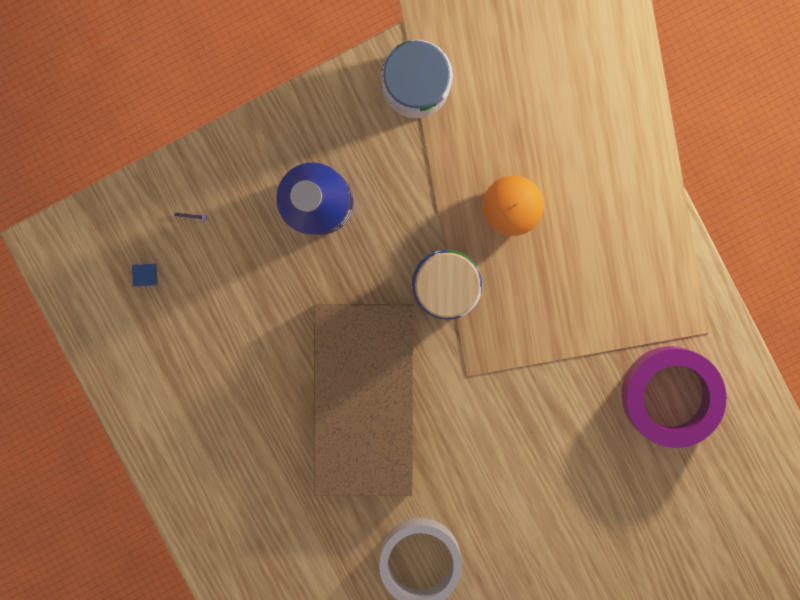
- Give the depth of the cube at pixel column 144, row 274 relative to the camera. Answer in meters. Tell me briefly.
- Close to 1.85 m.
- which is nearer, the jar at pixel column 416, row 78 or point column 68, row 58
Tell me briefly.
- The jar at pixel column 416, row 78 is closer.
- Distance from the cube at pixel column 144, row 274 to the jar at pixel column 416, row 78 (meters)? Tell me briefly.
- It's about 0.39 m.
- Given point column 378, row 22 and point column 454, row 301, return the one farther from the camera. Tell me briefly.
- The farther one is point column 378, row 22.
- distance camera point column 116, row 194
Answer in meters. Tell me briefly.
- I'd say 1.87 m.
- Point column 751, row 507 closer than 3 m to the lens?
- Yep.
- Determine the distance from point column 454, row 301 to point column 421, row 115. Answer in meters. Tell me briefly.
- Roughly 0.22 m.
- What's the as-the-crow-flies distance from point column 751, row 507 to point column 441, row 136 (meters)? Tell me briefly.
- Around 0.57 m.
